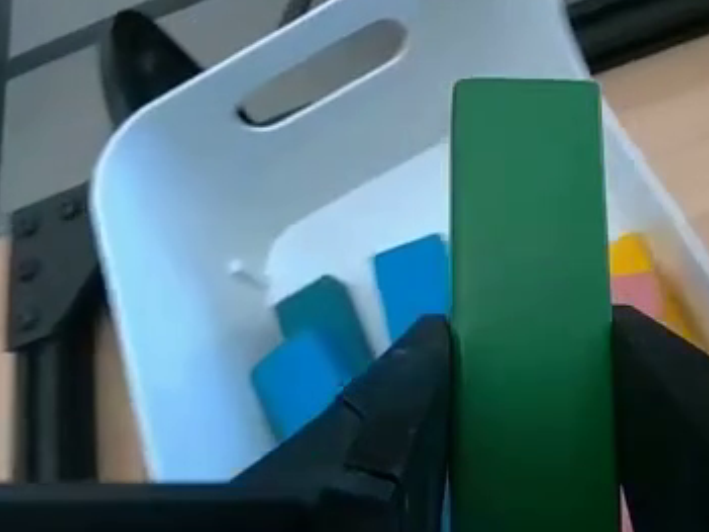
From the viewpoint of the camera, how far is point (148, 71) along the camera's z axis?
273mm

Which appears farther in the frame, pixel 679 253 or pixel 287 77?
pixel 287 77

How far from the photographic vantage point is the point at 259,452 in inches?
7.86

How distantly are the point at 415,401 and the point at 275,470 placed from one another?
19 millimetres

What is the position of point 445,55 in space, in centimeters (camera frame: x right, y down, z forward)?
(2.9, -6.7, 20.6)

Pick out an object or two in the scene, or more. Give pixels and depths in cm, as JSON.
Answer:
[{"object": "bin", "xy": [198, 172], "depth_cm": 21.6}, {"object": "long green block", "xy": [532, 274], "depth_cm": 9.4}]

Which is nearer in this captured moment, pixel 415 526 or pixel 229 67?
pixel 415 526

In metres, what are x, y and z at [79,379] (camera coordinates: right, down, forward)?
(-0.103, 0.043, 0.267)

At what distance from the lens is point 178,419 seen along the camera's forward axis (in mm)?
173

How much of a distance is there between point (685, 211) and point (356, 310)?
0.119m

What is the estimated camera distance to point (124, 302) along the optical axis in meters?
0.177

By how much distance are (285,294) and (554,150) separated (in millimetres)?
165

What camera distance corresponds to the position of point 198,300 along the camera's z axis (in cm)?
21.2

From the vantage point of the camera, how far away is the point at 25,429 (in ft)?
0.840

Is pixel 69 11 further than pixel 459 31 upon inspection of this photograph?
Yes

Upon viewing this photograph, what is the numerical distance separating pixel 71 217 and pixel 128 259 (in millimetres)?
103

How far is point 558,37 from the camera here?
172mm

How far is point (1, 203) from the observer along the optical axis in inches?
64.07
